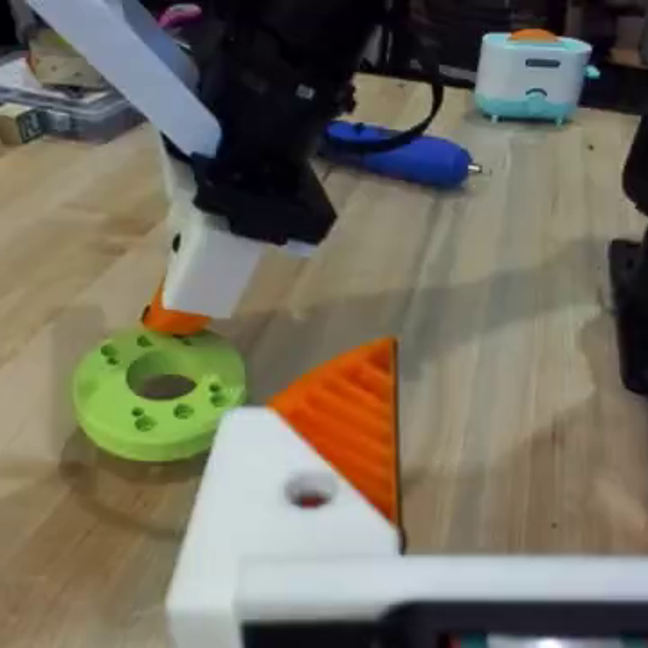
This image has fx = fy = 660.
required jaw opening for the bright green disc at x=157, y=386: 84 mm
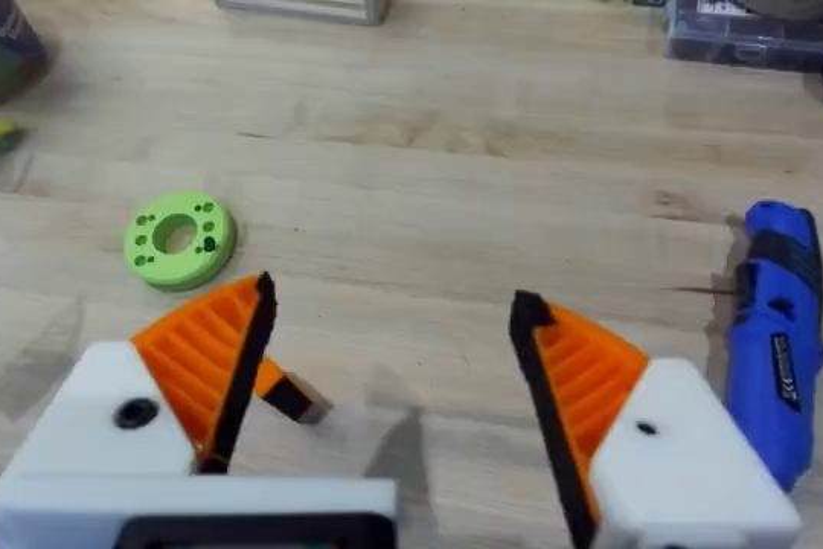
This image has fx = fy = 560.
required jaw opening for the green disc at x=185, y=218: 85 mm
